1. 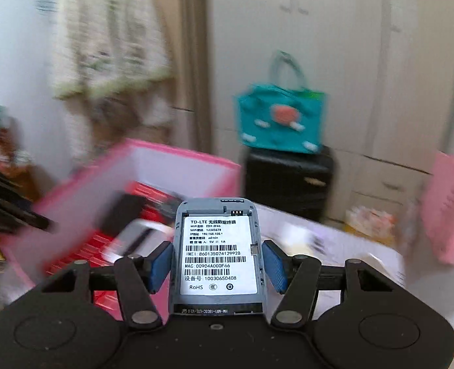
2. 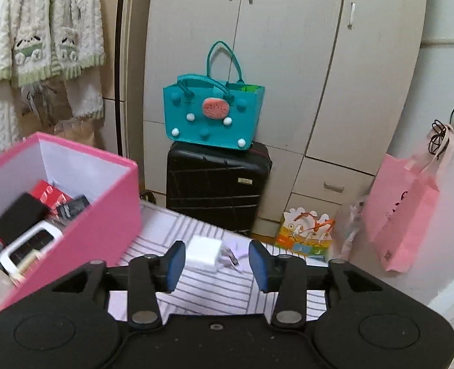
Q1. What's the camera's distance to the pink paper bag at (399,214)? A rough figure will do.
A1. 23in

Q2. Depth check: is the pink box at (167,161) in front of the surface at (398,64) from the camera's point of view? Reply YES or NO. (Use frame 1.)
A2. YES

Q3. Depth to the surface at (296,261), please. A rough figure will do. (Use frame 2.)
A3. 4in

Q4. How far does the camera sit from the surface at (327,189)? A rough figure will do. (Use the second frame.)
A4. 41in

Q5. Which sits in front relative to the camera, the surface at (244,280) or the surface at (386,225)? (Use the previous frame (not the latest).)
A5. The surface at (244,280)

